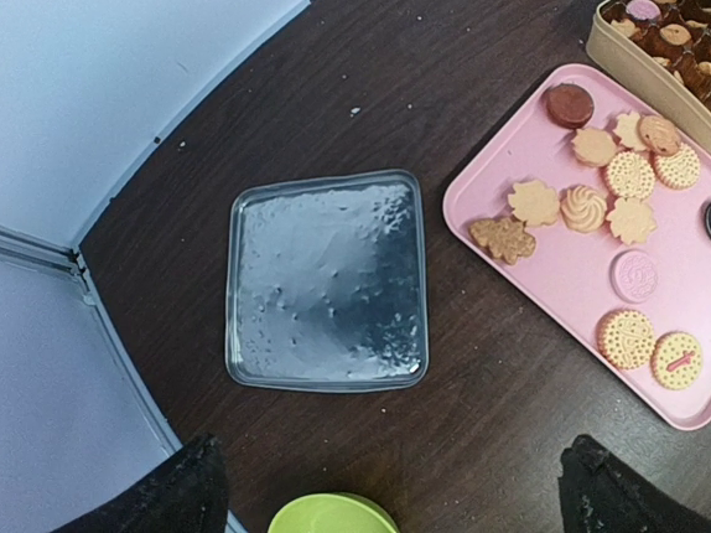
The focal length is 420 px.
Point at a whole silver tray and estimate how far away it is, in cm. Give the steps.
Pixel: (327, 260)
Edge pixels: (320, 179), (328, 390)
Apparent size = √((328 − 320)² + (390 − 179)²) = 211 px
Actual size ≈ 19.1 cm
Depth = focal length × actual size / apparent size = 420 × 19.1 / 211 = 38.0 cm
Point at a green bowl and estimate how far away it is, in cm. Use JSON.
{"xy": [320, 513], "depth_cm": 29.8}
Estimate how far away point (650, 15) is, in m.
0.321
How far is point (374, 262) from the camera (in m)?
0.357
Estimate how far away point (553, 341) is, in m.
0.314
